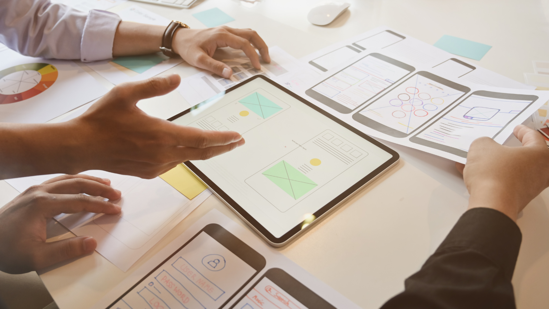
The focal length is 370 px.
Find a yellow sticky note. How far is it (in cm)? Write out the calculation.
Location: (183, 181)
Opposite edges: (166, 171), (201, 192)
Span in the image = √((201 - 166)² + (192 - 171)²) = 41 px
True span ≈ 5.4 cm
Depth = focal length · true span / span in the image = 370 · 5.4 / 41 = 48.7 cm
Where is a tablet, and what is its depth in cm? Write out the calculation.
Location: (282, 158)
Opposite edges: (171, 119), (365, 184)
Span in the image = √((365 - 171)² + (184 - 119)²) = 205 px
True span ≈ 27.9 cm
Depth = focal length · true span / span in the image = 370 · 27.9 / 205 = 50.4 cm
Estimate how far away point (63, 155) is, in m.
0.414
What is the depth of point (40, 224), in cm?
43.5
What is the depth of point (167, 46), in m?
0.705
